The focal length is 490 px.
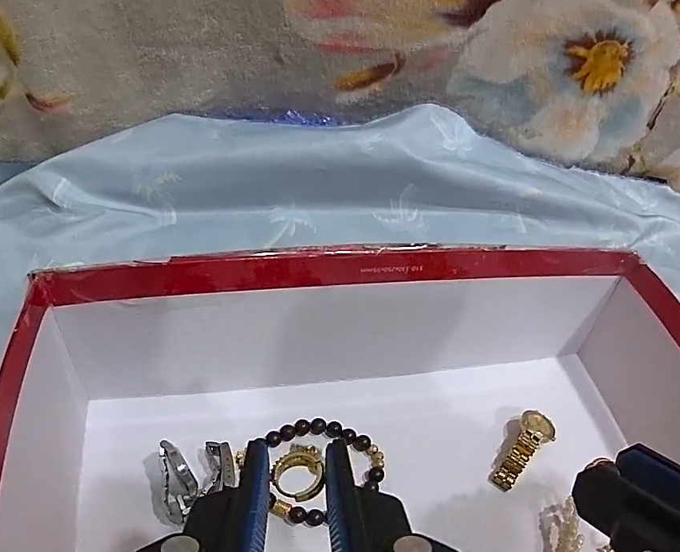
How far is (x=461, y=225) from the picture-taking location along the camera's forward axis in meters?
0.354

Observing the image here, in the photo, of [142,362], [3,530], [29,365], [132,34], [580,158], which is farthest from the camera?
[580,158]

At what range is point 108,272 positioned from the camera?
19.2 cm

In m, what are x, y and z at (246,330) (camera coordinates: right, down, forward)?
(-0.044, 0.025, 0.227)

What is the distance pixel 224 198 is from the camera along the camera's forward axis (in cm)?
34.3

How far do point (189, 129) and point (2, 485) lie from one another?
0.286 meters

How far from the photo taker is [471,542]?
0.203 meters

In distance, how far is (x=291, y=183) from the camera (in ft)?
1.112

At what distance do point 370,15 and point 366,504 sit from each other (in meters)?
0.330

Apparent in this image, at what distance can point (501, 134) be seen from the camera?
1.346 feet

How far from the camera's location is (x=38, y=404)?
16.7 cm

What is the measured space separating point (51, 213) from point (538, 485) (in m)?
0.373

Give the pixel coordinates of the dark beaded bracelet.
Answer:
(319,427)

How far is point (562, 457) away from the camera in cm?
24.6

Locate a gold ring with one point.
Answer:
[297,477]

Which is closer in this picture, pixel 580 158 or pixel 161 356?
pixel 161 356

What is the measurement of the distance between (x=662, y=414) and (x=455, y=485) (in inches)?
5.26

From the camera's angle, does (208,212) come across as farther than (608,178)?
No

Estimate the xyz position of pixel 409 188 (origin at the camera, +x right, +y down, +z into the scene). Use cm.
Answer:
(5.0, -6.3, 34.4)
